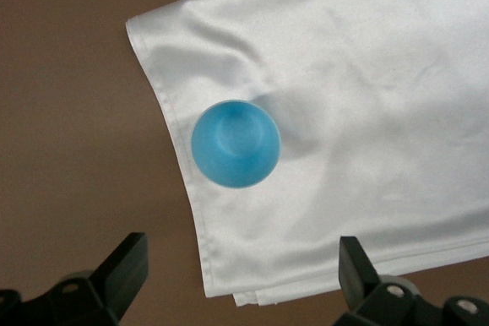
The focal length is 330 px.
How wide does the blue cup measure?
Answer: About 7.5 centimetres, judging by the image.
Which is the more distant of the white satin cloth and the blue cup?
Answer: The more distant is the white satin cloth.
